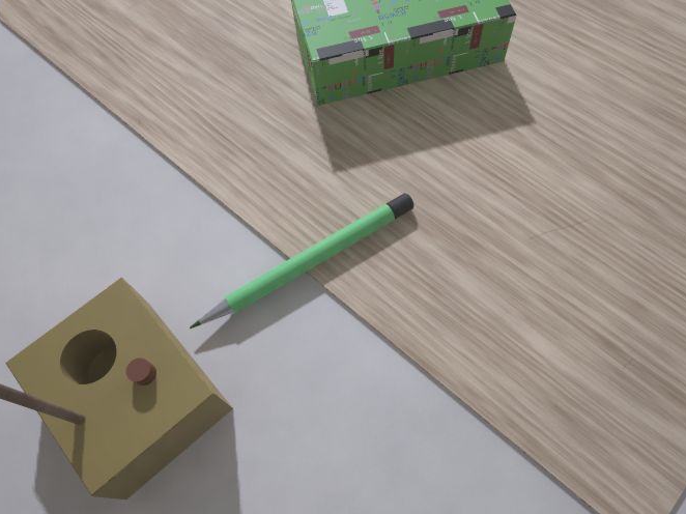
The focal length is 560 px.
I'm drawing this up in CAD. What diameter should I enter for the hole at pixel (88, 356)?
2.4cm
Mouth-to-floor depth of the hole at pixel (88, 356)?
2.5cm
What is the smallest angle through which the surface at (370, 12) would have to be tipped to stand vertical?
90°
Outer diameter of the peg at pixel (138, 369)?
1.0cm
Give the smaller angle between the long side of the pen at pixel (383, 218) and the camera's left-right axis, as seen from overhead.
32°
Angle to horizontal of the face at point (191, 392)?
0°
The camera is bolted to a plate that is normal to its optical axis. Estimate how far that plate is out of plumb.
64°
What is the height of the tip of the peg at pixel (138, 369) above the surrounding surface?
0.7cm
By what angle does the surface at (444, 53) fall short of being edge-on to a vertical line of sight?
0°
